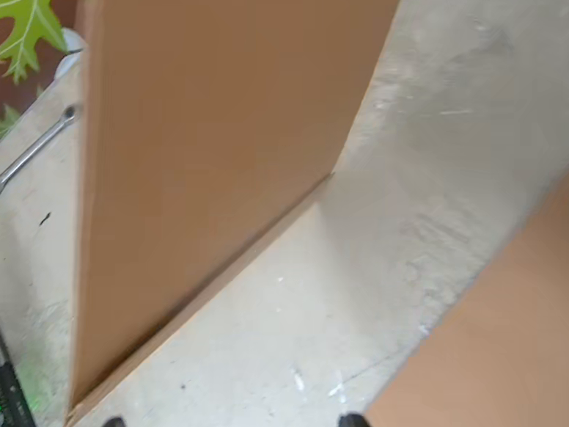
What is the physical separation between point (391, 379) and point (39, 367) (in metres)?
0.293

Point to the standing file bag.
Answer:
(252, 29)

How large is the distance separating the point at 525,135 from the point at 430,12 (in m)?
0.125

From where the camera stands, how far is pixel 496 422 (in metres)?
0.312

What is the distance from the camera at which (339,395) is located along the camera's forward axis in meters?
0.342

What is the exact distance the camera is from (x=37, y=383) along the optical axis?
0.418m

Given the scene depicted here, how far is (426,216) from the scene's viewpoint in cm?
36.0

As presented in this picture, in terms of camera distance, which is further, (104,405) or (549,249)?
(104,405)

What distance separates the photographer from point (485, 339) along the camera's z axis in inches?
12.84

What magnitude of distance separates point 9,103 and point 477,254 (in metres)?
0.546

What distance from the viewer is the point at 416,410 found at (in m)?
0.326

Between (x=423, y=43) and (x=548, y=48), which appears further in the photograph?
(x=423, y=43)

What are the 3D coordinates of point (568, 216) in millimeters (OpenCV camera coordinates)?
(175, 0, 333)

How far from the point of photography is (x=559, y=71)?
364mm

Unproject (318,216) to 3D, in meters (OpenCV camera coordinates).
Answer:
(0.024, 0.001, 0.383)

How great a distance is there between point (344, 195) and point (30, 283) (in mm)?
305

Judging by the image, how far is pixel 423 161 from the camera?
14.65 inches
